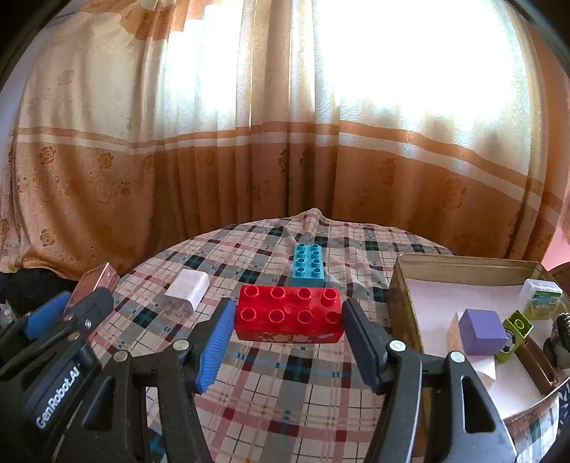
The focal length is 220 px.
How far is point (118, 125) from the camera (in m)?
0.688
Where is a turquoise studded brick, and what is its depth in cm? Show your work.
Pixel: (307, 272)
Edge pixels: (293, 264), (323, 266)
Size in the image = √((323 − 293)² + (266 − 264)²) = 30 px
True size ≈ 3.1 cm
Depth = focal length × true size / size in the image = 220 × 3.1 / 30 = 22.7 cm
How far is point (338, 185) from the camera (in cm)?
55.3
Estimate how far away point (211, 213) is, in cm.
92.7
